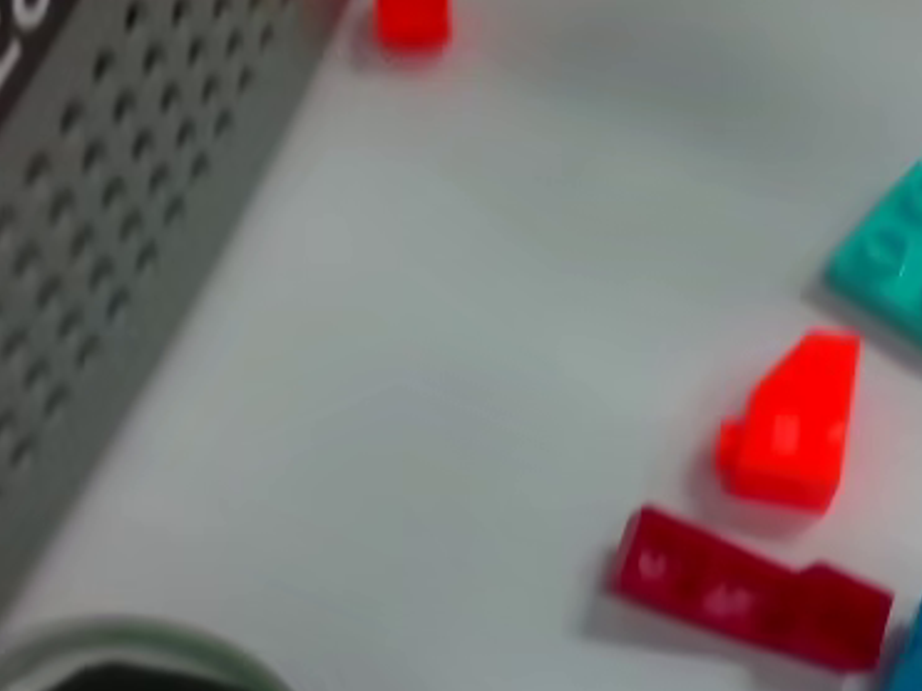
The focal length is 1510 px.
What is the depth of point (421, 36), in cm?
32.4
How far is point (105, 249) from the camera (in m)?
0.252
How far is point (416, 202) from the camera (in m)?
0.317
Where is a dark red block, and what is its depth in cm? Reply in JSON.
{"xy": [749, 585], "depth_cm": 27.2}
